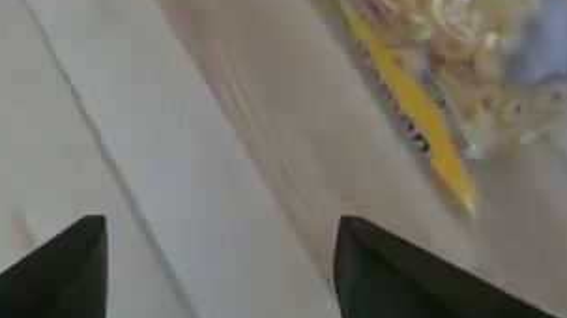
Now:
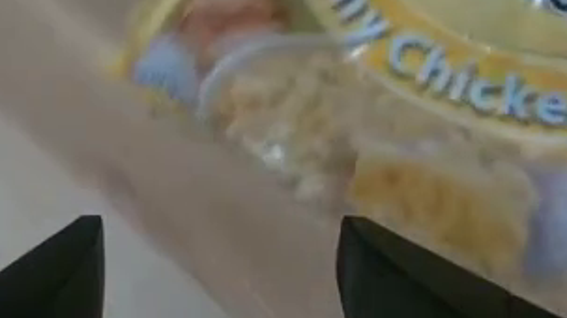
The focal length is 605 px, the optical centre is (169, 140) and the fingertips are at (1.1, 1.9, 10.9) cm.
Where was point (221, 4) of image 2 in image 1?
out of view
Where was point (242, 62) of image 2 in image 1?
out of view
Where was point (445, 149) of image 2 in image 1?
out of view
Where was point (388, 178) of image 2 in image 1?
out of view
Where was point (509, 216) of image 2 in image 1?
[510, 16]
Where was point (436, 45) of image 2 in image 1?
out of view
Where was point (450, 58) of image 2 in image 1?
out of view
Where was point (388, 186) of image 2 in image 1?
out of view
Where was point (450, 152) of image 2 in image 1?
out of view
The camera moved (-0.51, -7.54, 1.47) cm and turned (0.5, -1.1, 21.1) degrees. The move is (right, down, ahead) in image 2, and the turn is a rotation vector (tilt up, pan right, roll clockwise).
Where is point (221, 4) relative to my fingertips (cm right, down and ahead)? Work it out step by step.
Match in image 1: out of view, so can't triangulate
Depth ≈ 15.1 cm
Right of the camera = (x - centre x) * depth / focal length = (221 - 169) * 15.1 / 605 = 1.3 cm
Down from the camera = (y - centre y) * depth / focal length = (4 - 140) * 15.1 / 605 = -3.4 cm
From the fingertips = (right, down, depth) - fingertips = (1.3, -3.4, 15.1) - (1.1, 1.9, 10.9) = (0.2, -5.3, 4.2) cm
If I closed now, would that point be between the fingertips? no
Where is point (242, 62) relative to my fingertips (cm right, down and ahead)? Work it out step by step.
Match in image 1: out of view, so can't triangulate
Depth ≈ 15.2 cm
Right of the camera = (x - centre x) * depth / focal length = (242 - 169) * 15.2 / 605 = 1.8 cm
Down from the camera = (y - centre y) * depth / focal length = (62 - 140) * 15.2 / 605 = -2.0 cm
From the fingertips = (right, down, depth) - fingertips = (1.8, -2.0, 15.2) - (1.1, 1.9, 10.9) = (0.7, -3.9, 4.3) cm
If I closed now, would that point be between the fingertips? no
